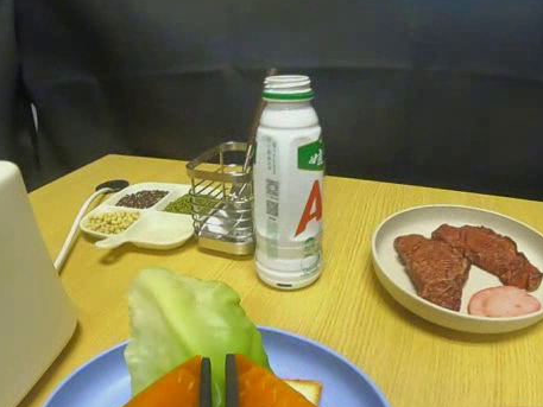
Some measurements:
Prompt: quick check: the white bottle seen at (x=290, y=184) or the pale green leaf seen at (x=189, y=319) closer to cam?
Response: the pale green leaf

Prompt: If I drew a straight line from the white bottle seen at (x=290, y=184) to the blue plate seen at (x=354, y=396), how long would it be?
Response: about 0.186 m

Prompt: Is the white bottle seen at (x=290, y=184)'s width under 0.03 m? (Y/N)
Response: N

